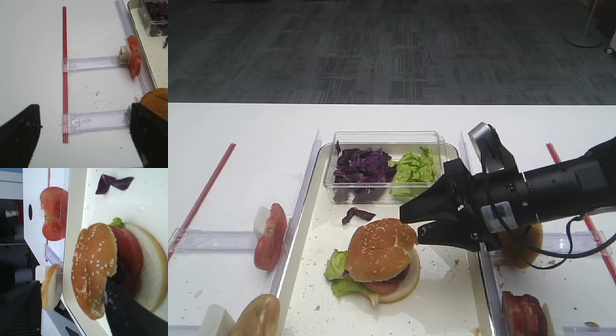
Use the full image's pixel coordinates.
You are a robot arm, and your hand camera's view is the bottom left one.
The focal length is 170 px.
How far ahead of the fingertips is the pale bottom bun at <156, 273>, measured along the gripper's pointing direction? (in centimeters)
~2.7 cm
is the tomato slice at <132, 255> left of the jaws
no
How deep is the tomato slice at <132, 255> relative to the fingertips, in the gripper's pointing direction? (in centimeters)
~4.1 cm
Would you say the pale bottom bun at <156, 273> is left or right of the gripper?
right
